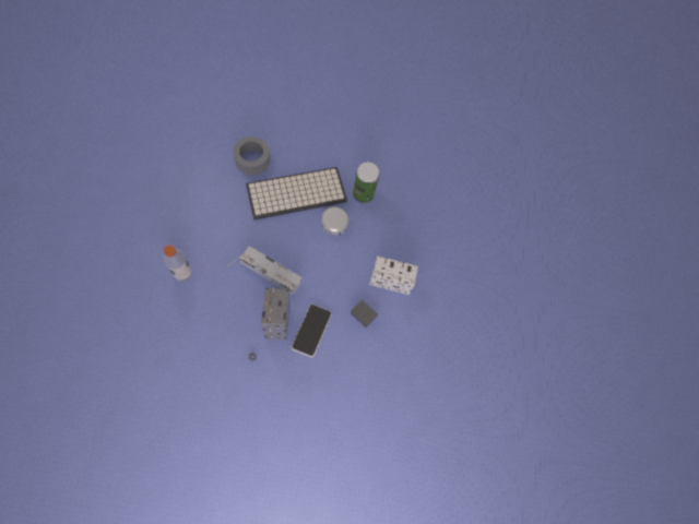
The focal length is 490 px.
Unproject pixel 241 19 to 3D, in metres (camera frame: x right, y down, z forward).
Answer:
(-0.404, -0.913, 1.834)

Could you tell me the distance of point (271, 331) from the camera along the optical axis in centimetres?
129.2

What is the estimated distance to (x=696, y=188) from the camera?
67.56 inches

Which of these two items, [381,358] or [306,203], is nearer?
[381,358]

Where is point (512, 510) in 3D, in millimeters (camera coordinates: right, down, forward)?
(420, 640, 1257)

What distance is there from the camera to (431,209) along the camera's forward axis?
1.586 m

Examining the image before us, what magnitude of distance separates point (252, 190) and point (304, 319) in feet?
1.469

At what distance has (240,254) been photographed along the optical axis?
1464 mm

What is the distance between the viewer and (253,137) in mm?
1575

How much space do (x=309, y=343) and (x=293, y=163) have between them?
0.606 meters

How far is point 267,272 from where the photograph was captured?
4.617ft

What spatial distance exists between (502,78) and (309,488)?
155.7cm

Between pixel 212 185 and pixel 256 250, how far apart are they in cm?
29.0

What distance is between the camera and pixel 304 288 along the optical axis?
1440 mm

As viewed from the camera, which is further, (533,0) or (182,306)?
(533,0)

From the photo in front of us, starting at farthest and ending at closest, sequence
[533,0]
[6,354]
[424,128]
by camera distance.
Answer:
[533,0] > [424,128] > [6,354]

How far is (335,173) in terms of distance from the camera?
1587 millimetres

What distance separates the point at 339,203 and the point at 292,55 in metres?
0.640

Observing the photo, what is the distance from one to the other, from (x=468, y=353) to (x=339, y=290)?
1.360 feet

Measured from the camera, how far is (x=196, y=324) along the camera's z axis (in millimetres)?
1370

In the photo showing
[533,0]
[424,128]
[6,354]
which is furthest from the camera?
[533,0]

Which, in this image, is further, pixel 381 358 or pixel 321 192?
pixel 321 192

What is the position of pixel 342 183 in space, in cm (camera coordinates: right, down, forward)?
(-2.3, -25.2, 157.8)
